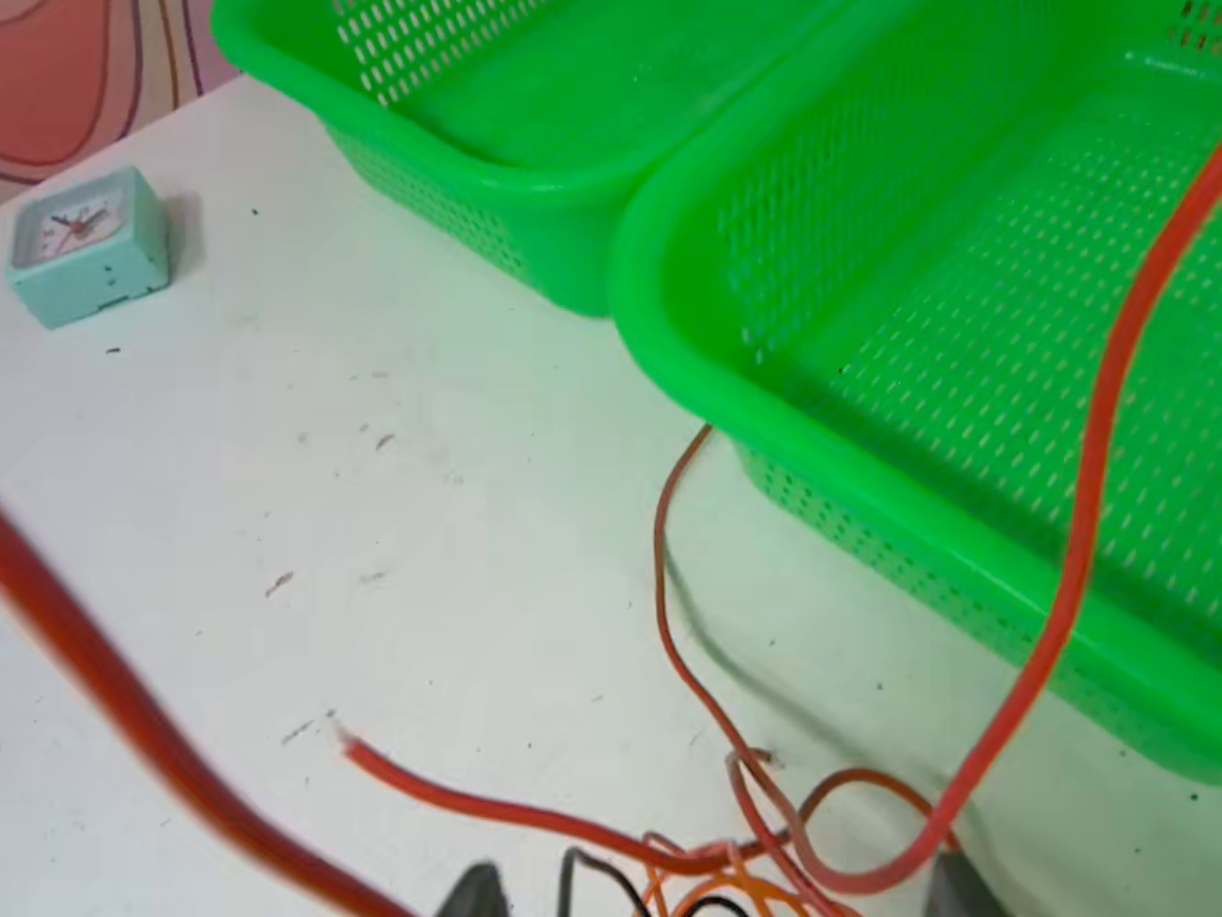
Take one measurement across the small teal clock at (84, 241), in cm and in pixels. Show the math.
Real size ≈ 6.3 cm
Edges: (64, 186), (109, 307)
Size in pixels = √((109 - 64)² + (307 - 186)²) = 129 px
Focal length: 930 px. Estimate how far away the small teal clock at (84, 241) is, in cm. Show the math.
Distance = focal length × real size / size in pixels = 930 × 6.3 / 129 = 45.4 cm
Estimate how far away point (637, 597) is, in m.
0.319
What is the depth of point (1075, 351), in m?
0.358
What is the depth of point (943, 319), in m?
0.377
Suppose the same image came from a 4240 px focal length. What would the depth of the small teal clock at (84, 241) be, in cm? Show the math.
Distance = focal length × real size / size in pixels = 4240 × 6.3 / 129 = 207.1 cm
